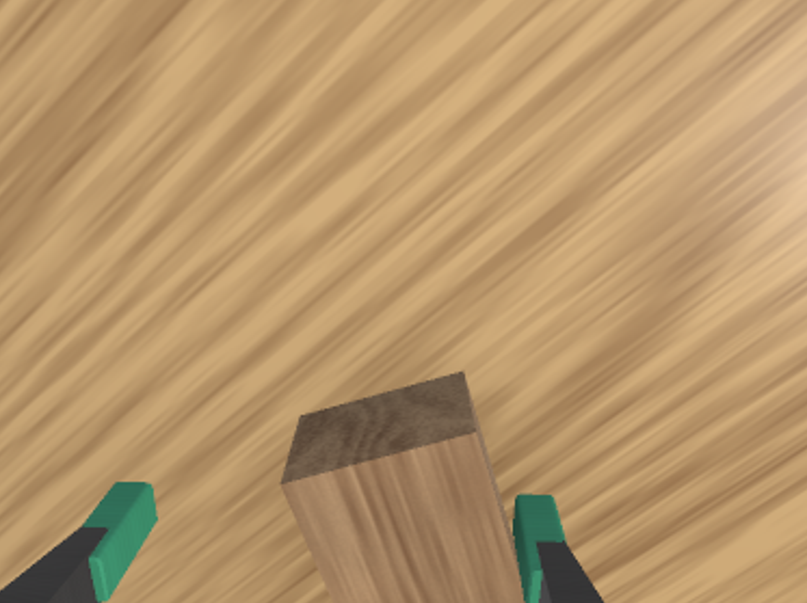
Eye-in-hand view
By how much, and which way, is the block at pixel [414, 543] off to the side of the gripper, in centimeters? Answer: Something like 1.9 cm to the right.
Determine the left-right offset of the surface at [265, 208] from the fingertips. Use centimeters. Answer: Roughly 1.2 cm to the left for the surface at [265, 208].
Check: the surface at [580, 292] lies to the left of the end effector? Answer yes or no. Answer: No
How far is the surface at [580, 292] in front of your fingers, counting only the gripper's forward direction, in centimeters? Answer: 1.2 cm in the pointing direction.
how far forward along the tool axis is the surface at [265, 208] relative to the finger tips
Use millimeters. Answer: 9 mm in the pointing direction.
